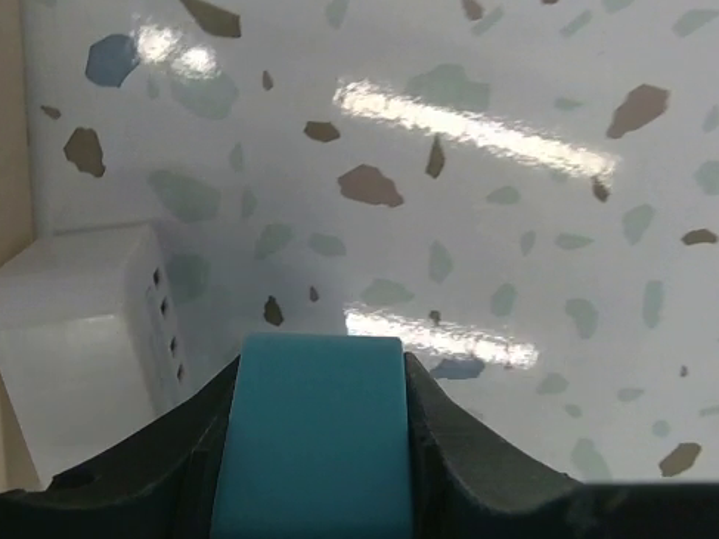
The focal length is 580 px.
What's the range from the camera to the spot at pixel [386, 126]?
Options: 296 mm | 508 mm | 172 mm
172 mm
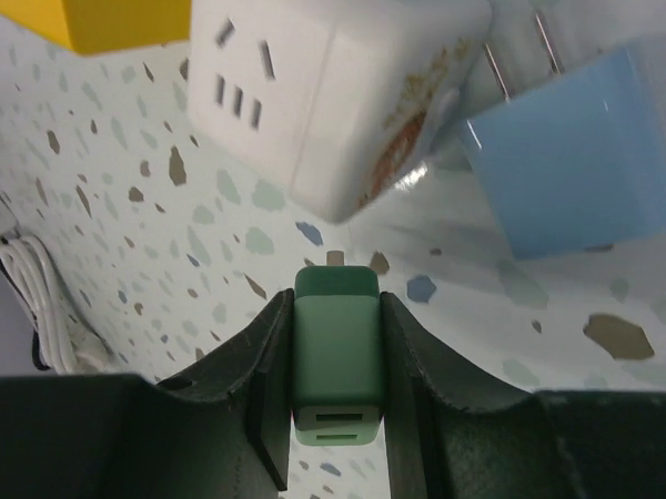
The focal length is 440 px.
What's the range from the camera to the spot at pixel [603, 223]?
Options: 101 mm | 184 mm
101 mm
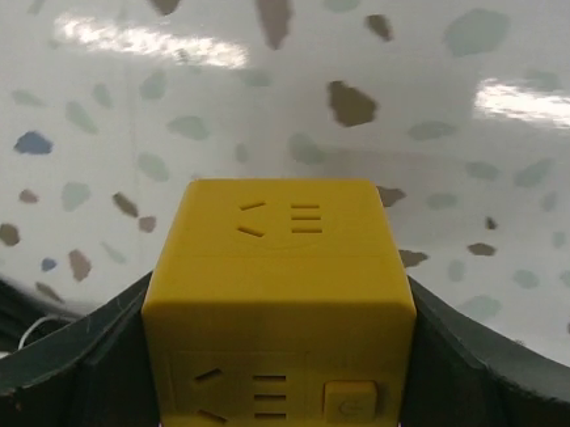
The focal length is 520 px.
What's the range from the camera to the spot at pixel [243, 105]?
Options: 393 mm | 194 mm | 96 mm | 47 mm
194 mm
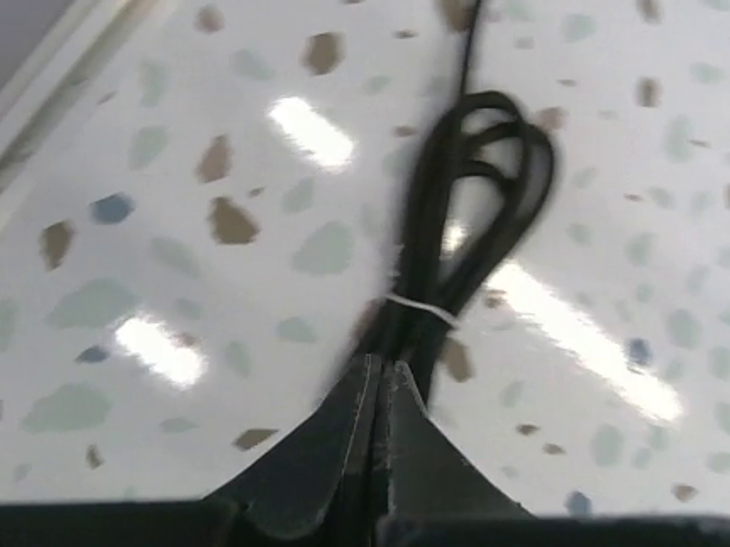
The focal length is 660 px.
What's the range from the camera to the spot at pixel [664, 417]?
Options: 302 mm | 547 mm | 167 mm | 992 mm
302 mm
